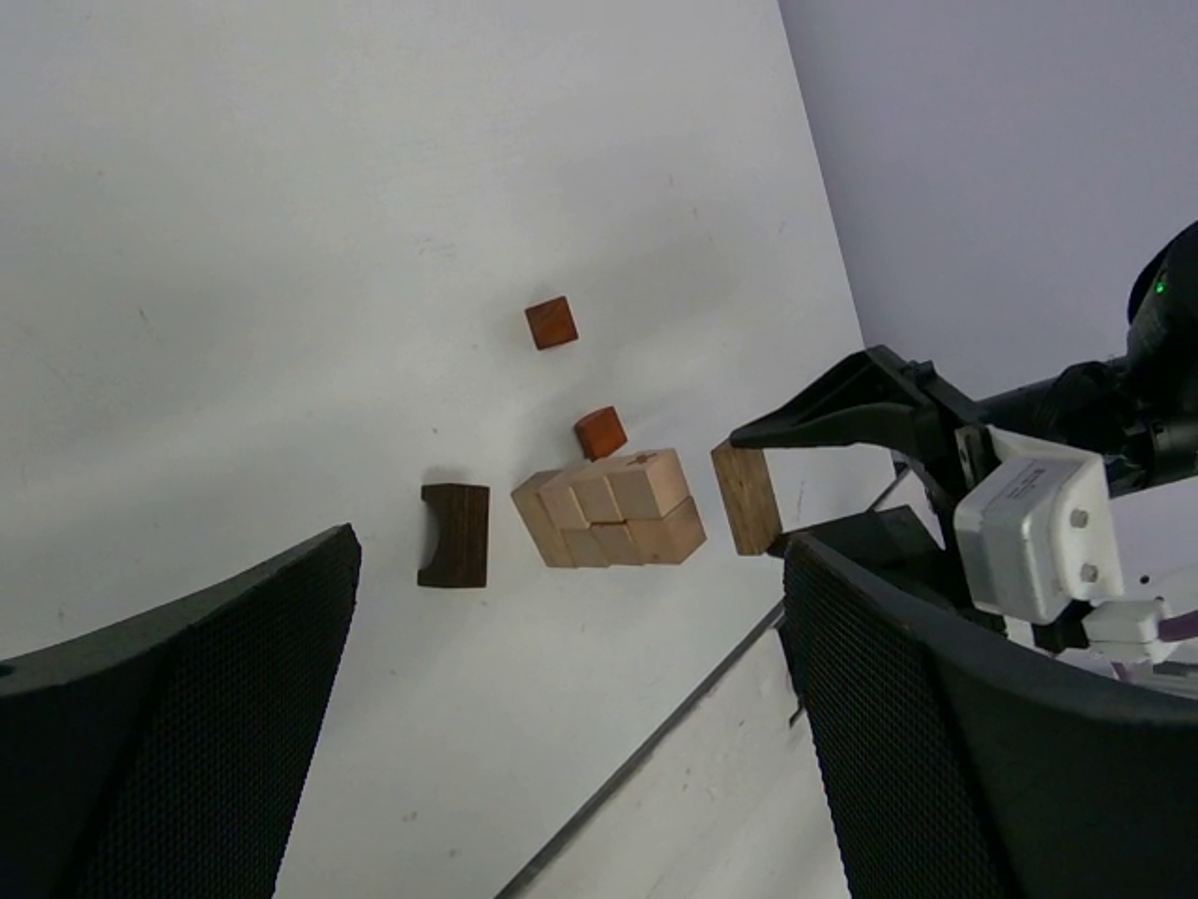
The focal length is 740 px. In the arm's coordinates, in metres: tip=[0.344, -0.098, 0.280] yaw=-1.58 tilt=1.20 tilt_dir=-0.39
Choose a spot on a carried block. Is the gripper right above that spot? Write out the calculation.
Carried block: pixel (744, 497)
Where the gripper would land: (187, 554)
Gap right in the image ≈ 0.214 m
Gap up in the image ≈ 0.034 m
Image right, in the arm's axes = (cos(yaw), sin(yaw)) = (cos(-1.58), sin(-1.58)) = (-0.009, -1.000)
Image up, in the arm's axes = (-sin(yaw), cos(yaw)) = (1.000, -0.009)
Move = gap right × image right + gap up × image up = 0.214 × (-0.009, -1.000) + 0.034 × (1.000, -0.009) = (0.032, -0.214) m
New position = tip + move = (0.344, -0.098) + (0.032, -0.214) = (0.376, -0.312) m
Distance to move = √(0.032² + (-0.214)²) = 0.216 m
Lined up (within 0.02 m)? 0.216 ≥ 0.02, so no
